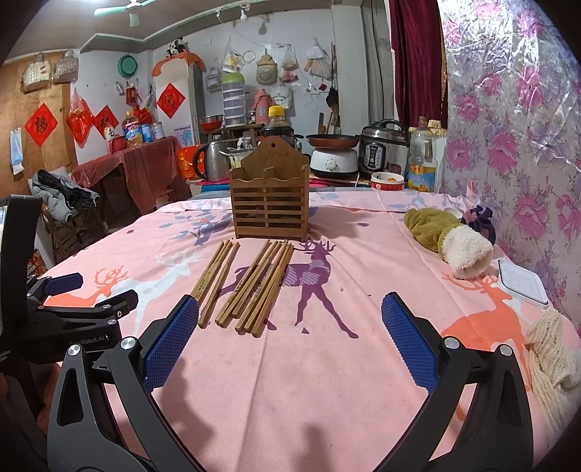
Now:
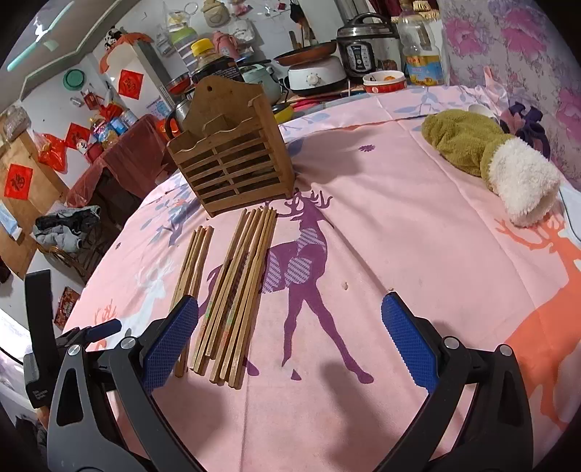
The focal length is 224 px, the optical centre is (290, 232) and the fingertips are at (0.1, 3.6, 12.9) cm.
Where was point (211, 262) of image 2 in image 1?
[237, 263]
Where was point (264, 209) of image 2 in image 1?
[284, 242]
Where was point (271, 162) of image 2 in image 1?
[300, 212]
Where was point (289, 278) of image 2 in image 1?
[303, 281]
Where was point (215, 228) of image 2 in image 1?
[241, 245]
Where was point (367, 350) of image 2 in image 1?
[354, 321]
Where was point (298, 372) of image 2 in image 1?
[307, 329]
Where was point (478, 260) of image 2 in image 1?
[426, 289]
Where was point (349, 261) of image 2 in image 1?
[345, 276]
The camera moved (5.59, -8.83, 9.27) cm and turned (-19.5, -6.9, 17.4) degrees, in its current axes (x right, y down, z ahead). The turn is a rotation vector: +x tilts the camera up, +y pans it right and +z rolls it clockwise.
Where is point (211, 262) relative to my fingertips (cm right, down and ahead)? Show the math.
In image 1: (237, 263)
Lens distortion: small
Without the rotation = (237, 263) rotated by (19.5, 6.9, -17.4) degrees = (265, 197)
Parallax in y = 197 - 262 = -65 px
Pixels from centre = 197 - 232 = -35 px
Depth = (focal length · move down - pixels from centre · move ahead) / parallax = (224 · (-8.83) - (-35) · 9.27) / (-65) = (-1977.92 - (-324.45)) / (-65) = -1653.47 / (-65) = 25.4 cm
Right of the camera ≈ -9.6 cm
Down from the camera ≈ 3.6 cm
From the fingertips = (right, down, depth) - fingertips = (-9.6, 3.6, 25.4) - (0.1, 3.6, 12.9) = (-9.7, 0.0, 12.5) cm
Would the fingertips close on that exact spot? no
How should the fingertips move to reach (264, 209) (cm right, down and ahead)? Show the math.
In image 1: (284, 242)
Lens distortion: small
Without the rotation = (284, 242) rotated by (19.5, 6.9, -17.4) degrees = (303, 162)
Parallax in y = 162 - 209 = -47 px
Pixels from centre = 162 - 232 = -70 px
Depth = (focal length · move down - pixels from centre · move ahead) / parallax = (224 · (-8.83) - (-70) · 9.27) / (-47) = (-1977.92 - (-648.9)) / (-47) = -1329.02 / (-47) = 28.3 cm
Right of the camera = (x - centre x) · depth / focal length = (264 - 290) · 28.3 / 224 = -3.3 cm
Down from the camera = (y - centre y) · depth / focal length = (209 - 232) · 28.3 / 224 = -2.9 cm
From the fingertips = (right, down, depth) - fingertips = (-3.3, -2.9, 28.3) - (0.1, 3.6, 12.9) = (-3.4, -6.5, 15.4) cm
Would the fingertips close on that exact spot? no
